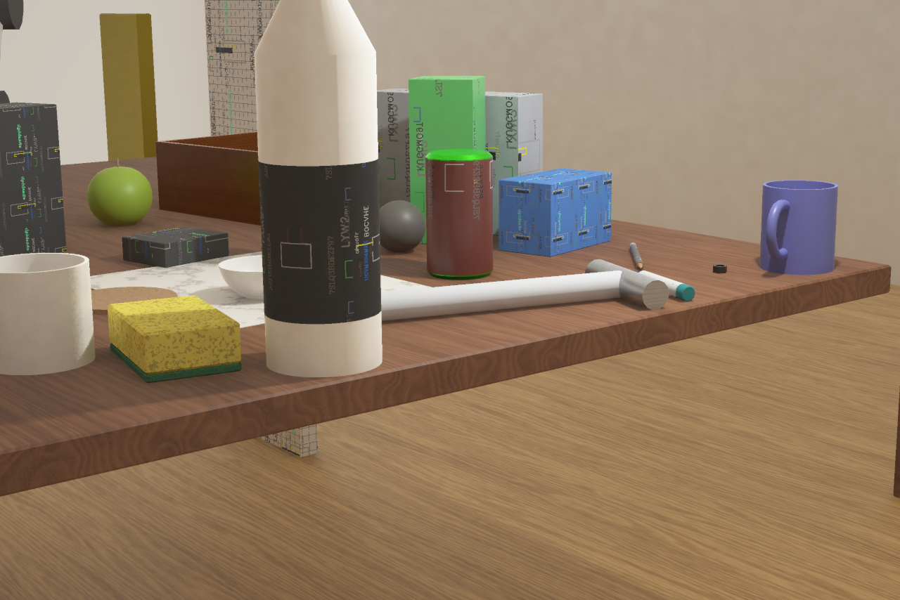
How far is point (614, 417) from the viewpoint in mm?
3061

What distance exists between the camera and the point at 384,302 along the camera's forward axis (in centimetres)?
118.0

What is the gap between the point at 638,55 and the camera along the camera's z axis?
5.128 meters

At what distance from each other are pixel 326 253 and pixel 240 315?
0.244 meters

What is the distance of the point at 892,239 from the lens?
4.405 meters

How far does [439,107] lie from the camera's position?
1.530 metres

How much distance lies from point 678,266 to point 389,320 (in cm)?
37.1

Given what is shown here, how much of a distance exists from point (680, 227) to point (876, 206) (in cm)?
83.4

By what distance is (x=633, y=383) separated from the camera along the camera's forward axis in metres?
3.331

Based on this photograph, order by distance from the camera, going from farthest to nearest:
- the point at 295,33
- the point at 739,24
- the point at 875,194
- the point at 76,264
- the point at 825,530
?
the point at 739,24, the point at 875,194, the point at 825,530, the point at 76,264, the point at 295,33

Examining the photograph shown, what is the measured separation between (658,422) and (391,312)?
1.924m

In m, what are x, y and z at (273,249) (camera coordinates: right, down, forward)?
(-0.128, -0.037, 1.015)

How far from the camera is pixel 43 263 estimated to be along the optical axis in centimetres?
109.9

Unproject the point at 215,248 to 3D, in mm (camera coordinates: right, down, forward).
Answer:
(-250, -55, 1487)

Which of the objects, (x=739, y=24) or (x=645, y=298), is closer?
(x=645, y=298)

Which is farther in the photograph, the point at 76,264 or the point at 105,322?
the point at 105,322

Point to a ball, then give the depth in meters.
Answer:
(401, 226), 1.484 meters

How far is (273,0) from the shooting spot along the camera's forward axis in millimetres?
2651

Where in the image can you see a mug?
[798,227]
